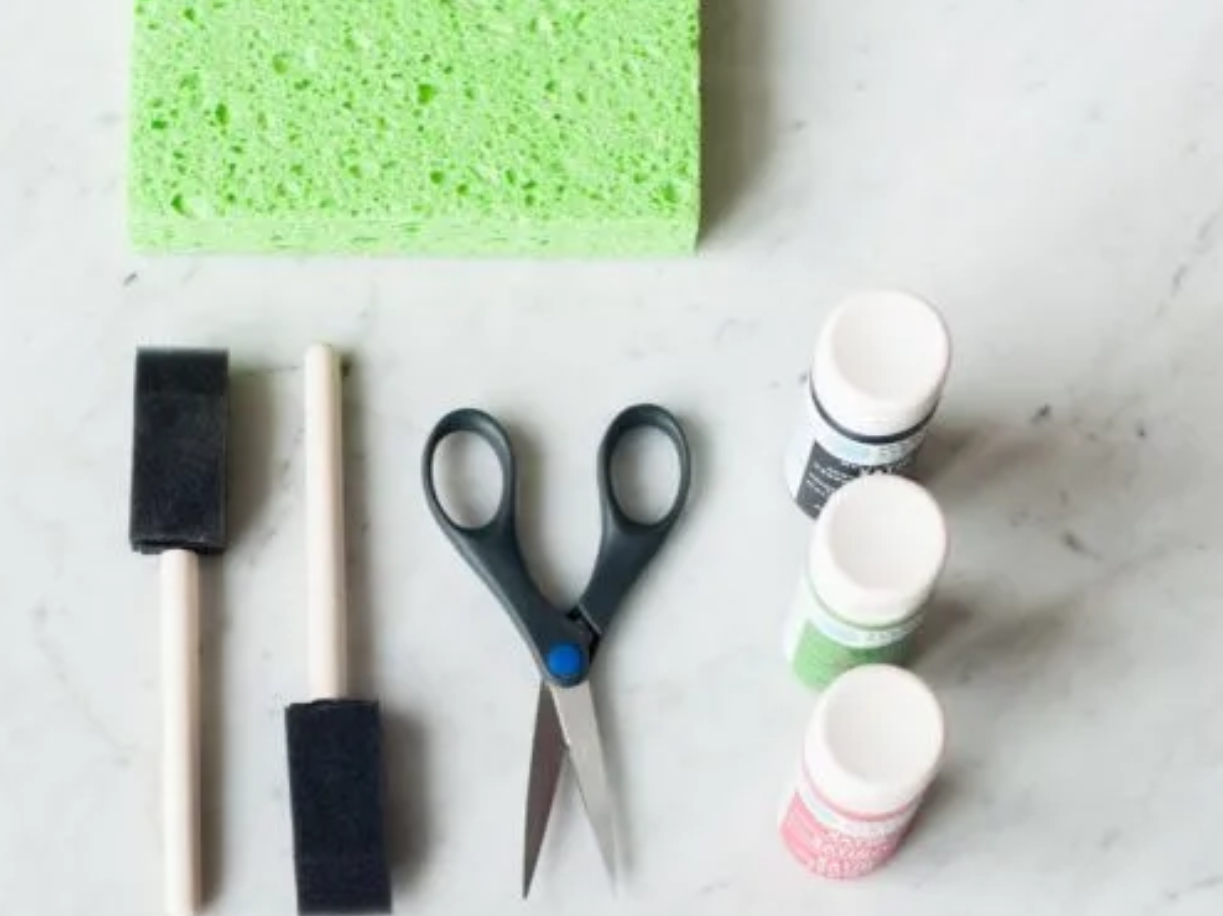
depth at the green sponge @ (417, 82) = 92.9 centimeters
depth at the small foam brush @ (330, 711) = 90.3 centimeters
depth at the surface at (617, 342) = 93.8 centimeters
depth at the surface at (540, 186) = 92.2 centimeters
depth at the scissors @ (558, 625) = 91.0 centimeters
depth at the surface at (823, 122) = 94.9 centimeters
